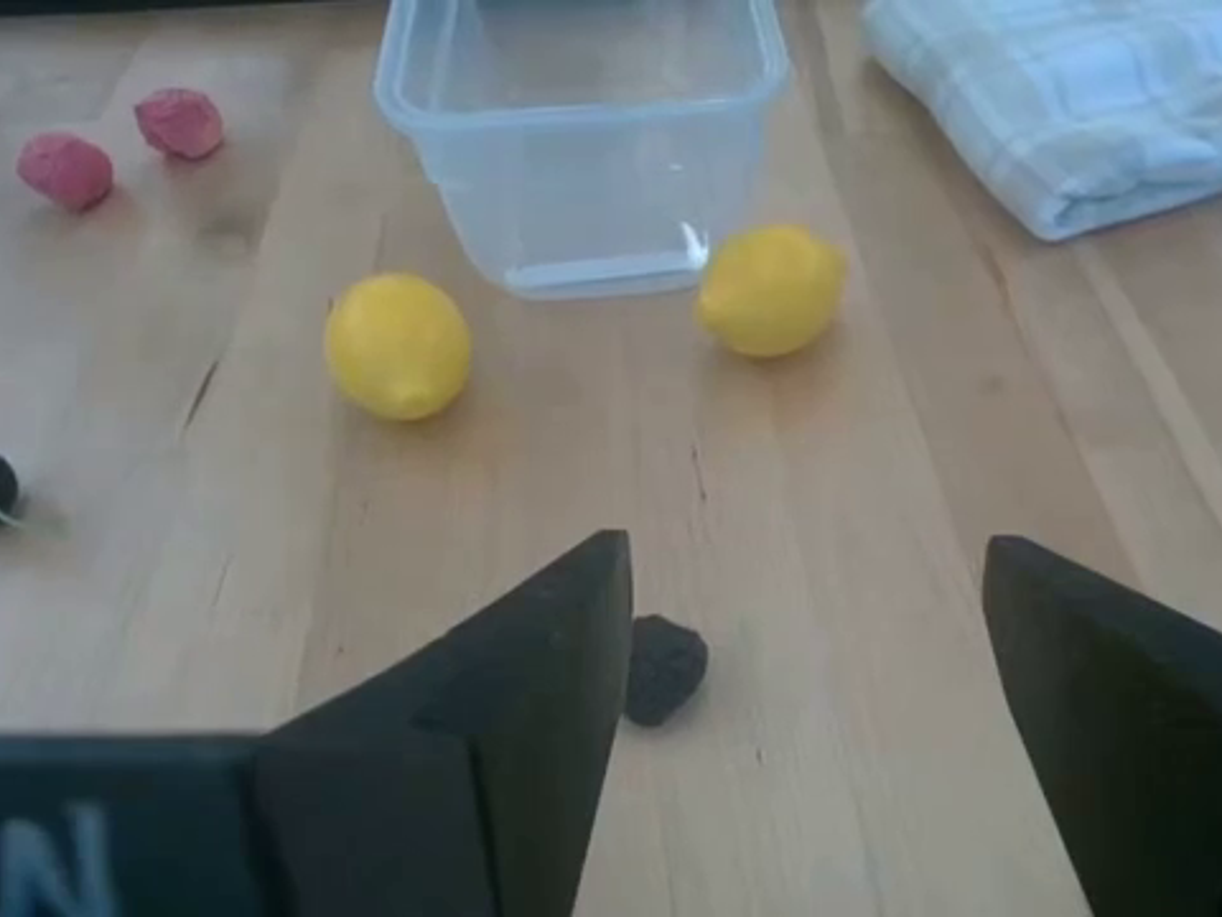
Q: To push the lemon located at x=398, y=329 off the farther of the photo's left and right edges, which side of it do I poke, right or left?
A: left
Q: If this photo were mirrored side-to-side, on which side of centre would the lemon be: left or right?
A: right
